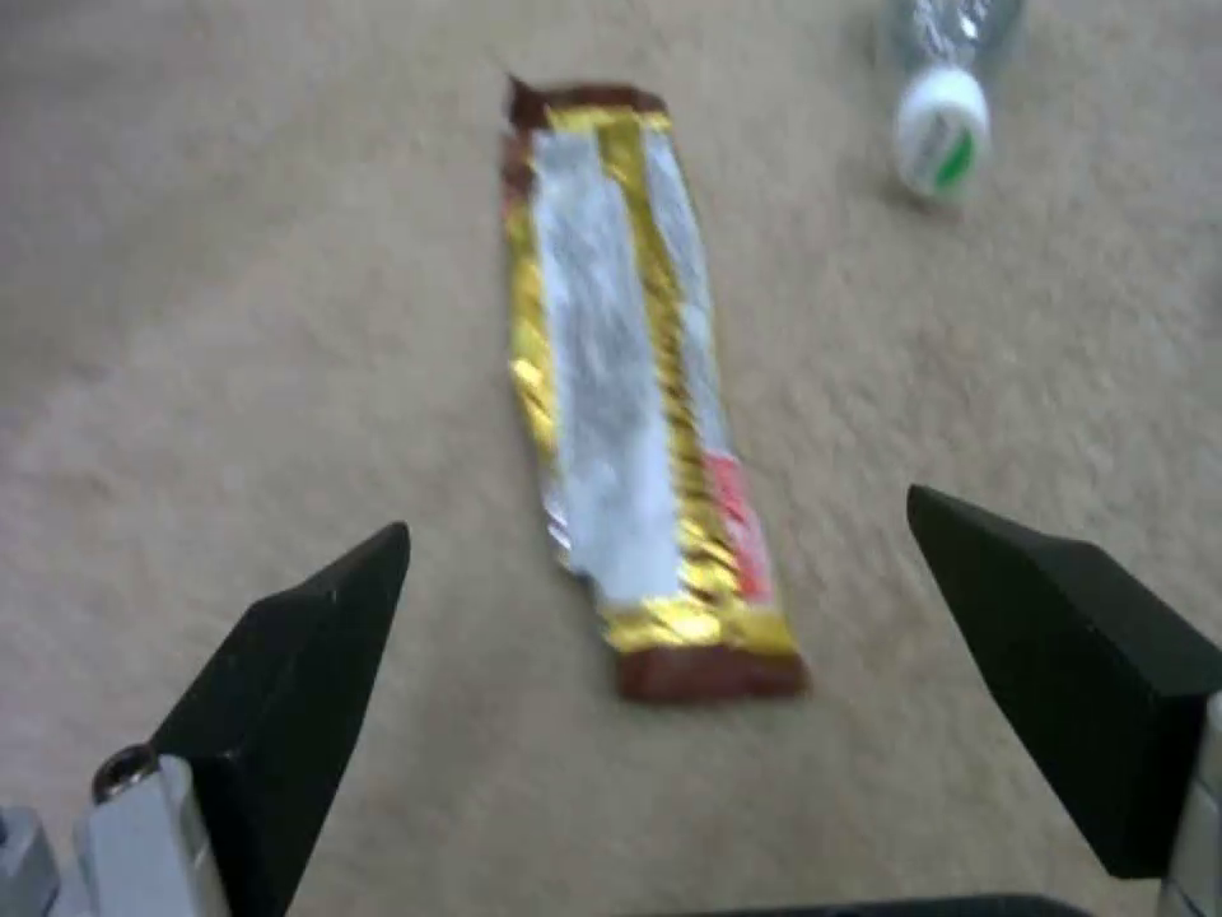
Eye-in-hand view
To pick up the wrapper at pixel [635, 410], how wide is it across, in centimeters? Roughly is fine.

Approximately 6 cm

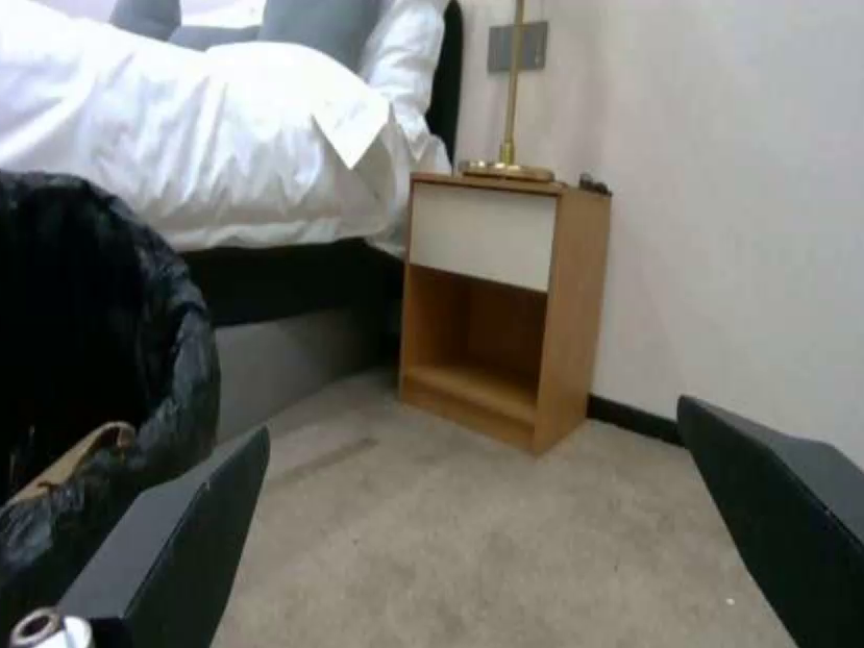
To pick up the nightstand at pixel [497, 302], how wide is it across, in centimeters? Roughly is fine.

Approximately 50 cm

